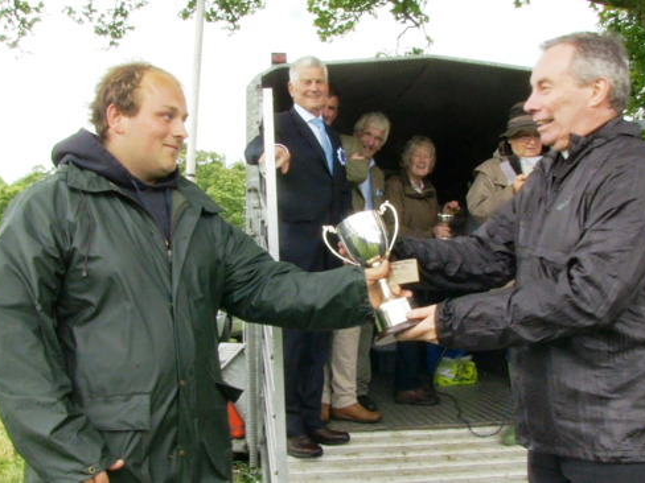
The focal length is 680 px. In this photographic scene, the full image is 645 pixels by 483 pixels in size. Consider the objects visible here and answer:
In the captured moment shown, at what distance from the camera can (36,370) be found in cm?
197

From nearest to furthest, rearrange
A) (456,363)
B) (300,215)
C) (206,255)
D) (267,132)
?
(206,255), (267,132), (300,215), (456,363)

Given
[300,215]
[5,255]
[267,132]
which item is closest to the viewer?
[5,255]

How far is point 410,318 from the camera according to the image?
234 centimetres

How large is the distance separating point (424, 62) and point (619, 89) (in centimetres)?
231

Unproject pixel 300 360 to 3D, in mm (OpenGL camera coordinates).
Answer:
(-123, -677, -3836)

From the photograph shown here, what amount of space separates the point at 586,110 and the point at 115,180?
158 centimetres

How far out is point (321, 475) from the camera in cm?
352

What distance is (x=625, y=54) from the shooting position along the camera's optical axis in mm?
2273

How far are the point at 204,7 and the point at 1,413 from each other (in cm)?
1063

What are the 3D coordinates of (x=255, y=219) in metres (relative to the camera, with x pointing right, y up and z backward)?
(-0.41, 0.14, -4.21)

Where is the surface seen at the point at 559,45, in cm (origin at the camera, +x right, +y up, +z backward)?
(81, 67, -231)

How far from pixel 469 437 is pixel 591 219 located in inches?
90.8

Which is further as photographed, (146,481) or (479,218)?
(479,218)

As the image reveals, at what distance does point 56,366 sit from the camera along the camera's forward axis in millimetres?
2041

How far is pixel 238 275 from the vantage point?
2601 mm

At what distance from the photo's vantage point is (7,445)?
593 centimetres

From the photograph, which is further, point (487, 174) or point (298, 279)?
point (487, 174)

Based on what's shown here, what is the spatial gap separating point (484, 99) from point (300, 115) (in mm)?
1824

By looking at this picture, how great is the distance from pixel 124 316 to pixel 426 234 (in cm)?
312

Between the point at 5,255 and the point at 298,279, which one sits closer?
the point at 5,255

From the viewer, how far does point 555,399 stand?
213 cm

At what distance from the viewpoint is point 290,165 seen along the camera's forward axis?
3.89 metres
